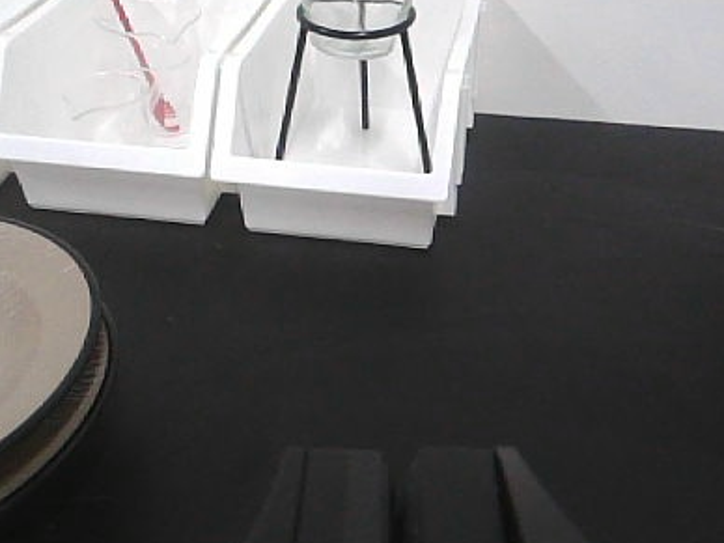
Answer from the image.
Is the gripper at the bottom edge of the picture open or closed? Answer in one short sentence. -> The gripper is closed, or very nearly so.
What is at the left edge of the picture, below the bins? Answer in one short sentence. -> It is a stack of round, beige plates or dishes with dark rims.
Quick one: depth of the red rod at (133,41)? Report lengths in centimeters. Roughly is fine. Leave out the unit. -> 73
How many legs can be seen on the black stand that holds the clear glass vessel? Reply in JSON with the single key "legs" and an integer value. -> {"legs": 3}
